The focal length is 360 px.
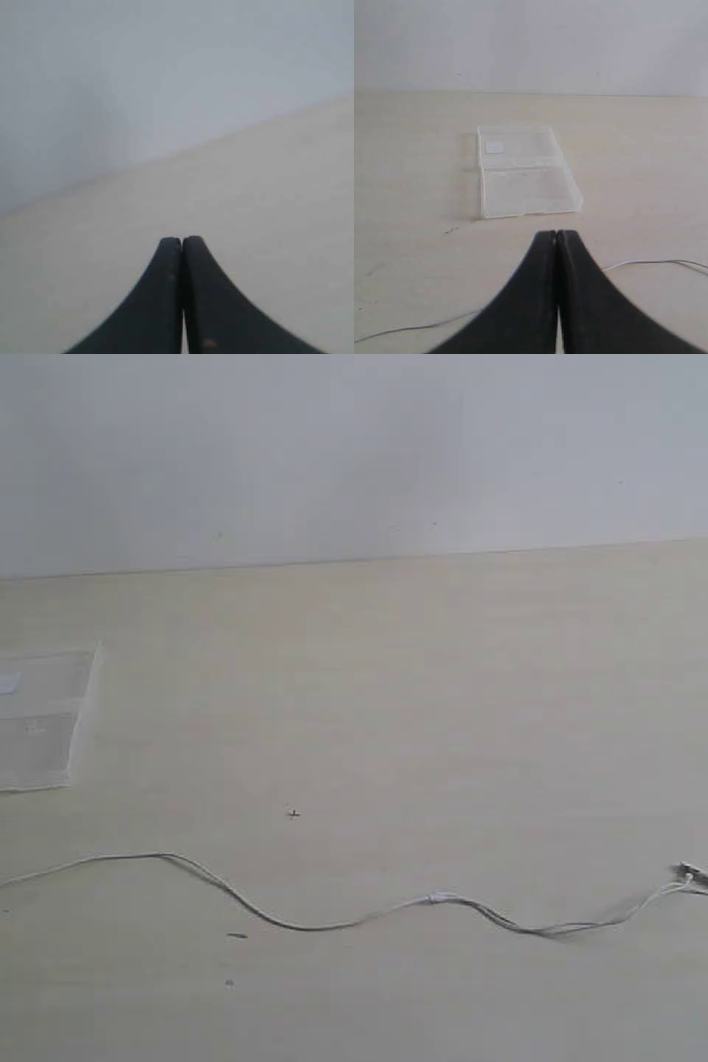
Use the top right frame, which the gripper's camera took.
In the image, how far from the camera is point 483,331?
0.219ft

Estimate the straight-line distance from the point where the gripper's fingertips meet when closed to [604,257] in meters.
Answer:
0.26

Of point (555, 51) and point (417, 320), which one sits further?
point (555, 51)

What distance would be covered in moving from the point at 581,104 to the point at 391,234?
1.356 feet

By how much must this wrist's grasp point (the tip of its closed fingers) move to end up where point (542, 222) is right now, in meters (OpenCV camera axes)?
(0.005, 0.023, 0.278)

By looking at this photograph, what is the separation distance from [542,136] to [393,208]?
0.794 feet

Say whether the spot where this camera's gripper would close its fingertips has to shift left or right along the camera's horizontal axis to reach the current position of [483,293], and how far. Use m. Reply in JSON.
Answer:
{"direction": "left", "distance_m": 0.050}

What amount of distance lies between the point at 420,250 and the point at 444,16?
1.286 ft

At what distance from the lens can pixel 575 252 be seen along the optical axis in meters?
0.10

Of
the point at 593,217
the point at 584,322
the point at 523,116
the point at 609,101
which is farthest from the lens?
the point at 609,101

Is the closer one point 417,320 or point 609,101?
point 417,320

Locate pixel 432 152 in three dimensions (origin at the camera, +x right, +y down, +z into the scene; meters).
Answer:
(-0.133, -0.034, 0.501)

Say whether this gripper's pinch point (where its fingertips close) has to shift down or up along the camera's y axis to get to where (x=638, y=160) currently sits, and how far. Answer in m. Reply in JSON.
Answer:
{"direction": "up", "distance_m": 0.050}

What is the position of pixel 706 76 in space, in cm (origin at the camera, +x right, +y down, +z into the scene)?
(34.5, -19.7, 69.4)

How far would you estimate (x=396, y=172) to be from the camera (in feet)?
1.51

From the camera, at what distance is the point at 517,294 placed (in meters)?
0.08

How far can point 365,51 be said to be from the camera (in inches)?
23.78

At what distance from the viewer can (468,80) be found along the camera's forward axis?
652mm

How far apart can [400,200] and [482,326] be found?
375 millimetres

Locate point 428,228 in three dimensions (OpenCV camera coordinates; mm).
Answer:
(-105, 52, 385)

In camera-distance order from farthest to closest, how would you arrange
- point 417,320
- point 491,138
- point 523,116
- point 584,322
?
point 523,116 → point 491,138 → point 417,320 → point 584,322

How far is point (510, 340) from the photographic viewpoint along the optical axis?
0.06 metres

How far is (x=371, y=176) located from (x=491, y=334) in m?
0.43

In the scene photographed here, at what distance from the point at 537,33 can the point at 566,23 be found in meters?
0.05

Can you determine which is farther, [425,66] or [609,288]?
[425,66]

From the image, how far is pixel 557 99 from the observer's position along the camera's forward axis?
2.205ft

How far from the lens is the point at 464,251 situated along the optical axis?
0.36 meters
